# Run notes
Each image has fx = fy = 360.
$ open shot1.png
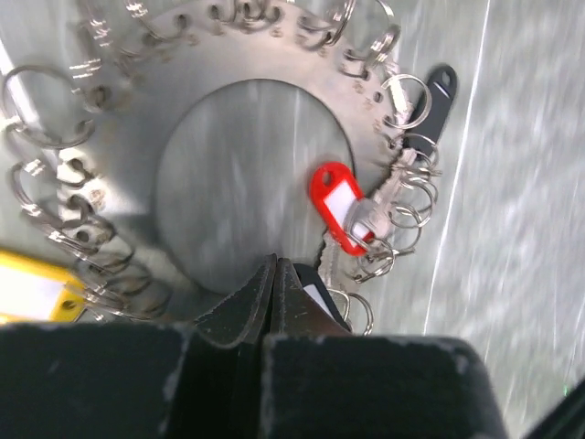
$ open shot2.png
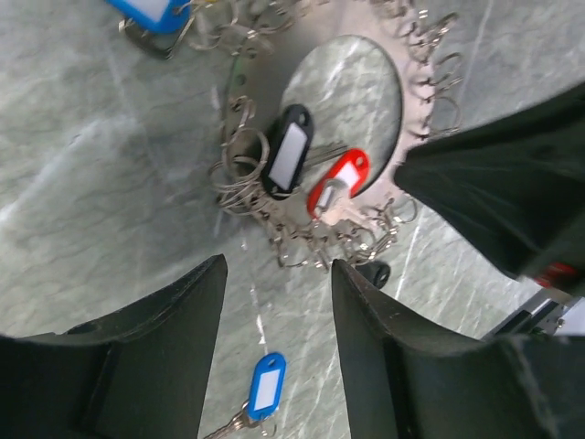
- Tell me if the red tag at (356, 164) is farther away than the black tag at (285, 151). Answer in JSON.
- {"result": true}
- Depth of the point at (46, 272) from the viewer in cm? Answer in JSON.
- {"result_cm": 13.7}
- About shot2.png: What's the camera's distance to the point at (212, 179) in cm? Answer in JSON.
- {"result_cm": 16.2}
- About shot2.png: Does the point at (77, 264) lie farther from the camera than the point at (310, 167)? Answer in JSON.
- {"result": false}
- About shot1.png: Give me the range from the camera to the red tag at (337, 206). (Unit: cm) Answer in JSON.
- {"result_cm": 15.7}
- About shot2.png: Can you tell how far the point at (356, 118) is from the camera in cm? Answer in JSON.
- {"result_cm": 19.6}
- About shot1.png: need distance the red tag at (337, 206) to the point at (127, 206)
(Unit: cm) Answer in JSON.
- {"result_cm": 8.4}
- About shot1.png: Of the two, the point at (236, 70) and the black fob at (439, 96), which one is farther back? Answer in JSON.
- {"result": "black fob at (439, 96)"}
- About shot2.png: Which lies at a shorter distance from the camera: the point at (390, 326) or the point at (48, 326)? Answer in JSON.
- {"result": "point at (390, 326)"}
